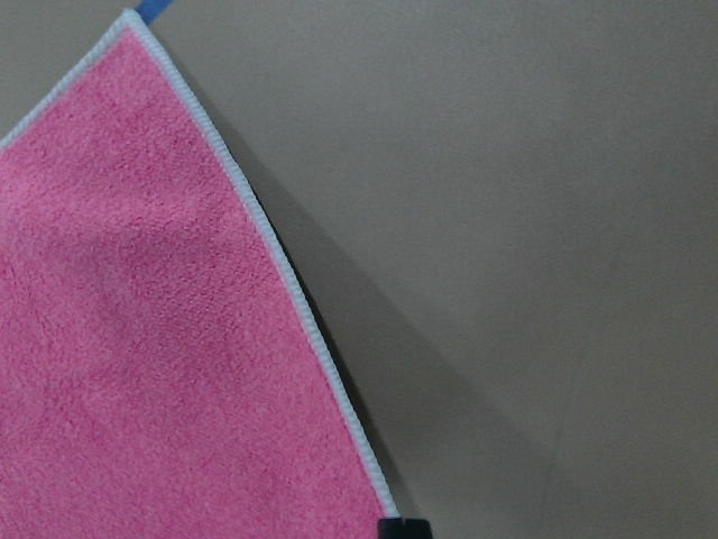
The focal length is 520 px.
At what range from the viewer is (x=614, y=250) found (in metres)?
0.174

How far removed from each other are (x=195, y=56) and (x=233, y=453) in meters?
0.164

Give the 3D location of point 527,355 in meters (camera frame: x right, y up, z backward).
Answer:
(0.059, -0.031, -0.182)

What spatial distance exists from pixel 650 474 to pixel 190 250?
190 millimetres

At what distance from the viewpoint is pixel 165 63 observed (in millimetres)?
218

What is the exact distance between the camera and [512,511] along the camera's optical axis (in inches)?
7.30

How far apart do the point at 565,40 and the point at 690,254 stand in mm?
82

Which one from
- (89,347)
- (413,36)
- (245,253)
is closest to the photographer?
(413,36)

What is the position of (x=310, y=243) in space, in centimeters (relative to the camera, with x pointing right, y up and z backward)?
(-1.9, 1.0, -20.3)

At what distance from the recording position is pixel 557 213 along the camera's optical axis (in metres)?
0.178

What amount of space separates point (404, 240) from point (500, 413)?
0.234 ft

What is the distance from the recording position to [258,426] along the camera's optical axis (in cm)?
21.0

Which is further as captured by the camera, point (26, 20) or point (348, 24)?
point (26, 20)

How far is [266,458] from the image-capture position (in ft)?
0.684

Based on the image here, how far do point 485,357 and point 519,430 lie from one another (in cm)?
2.8

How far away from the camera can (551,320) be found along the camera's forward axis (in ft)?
0.590

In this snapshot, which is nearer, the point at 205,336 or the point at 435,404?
the point at 435,404

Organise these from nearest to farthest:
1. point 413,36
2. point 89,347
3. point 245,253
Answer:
point 413,36 < point 245,253 < point 89,347

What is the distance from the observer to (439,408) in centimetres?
19.1

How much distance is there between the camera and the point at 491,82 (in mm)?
183

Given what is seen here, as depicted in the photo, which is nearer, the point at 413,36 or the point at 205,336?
the point at 413,36

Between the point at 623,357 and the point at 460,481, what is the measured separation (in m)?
0.072

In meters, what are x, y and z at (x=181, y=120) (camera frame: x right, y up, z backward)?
(-0.075, 0.062, -0.217)
